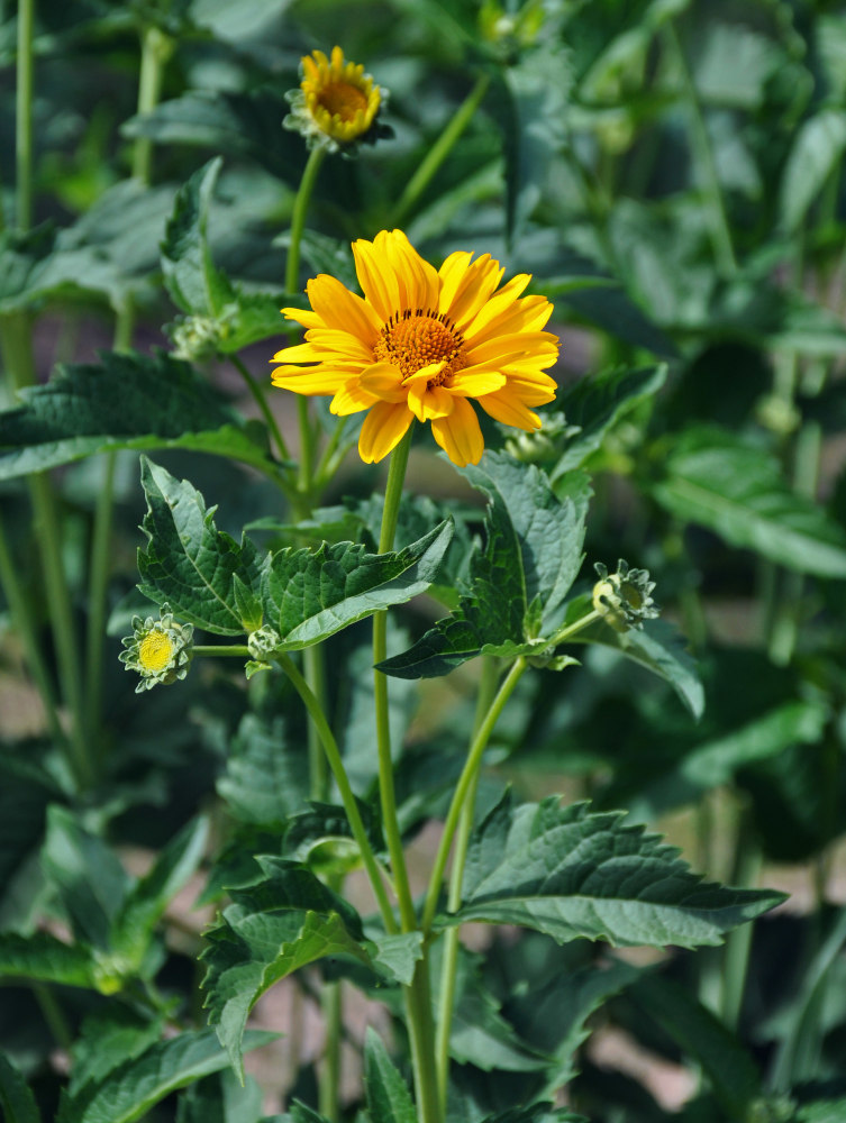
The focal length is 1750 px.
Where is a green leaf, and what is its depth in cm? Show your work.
Location: (592, 880)
Edges: (471, 857), (774, 904)
Apparent size = sqrt((774 - 471)**2 + (904 - 857)**2) = 307 px
Real size ~ 7.6 cm
Distance from the camera = focal length * real size / apparent size = 1750 * 7.6 / 307 = 43.3 cm
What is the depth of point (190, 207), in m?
0.501
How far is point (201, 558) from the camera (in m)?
0.410
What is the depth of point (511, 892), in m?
0.443
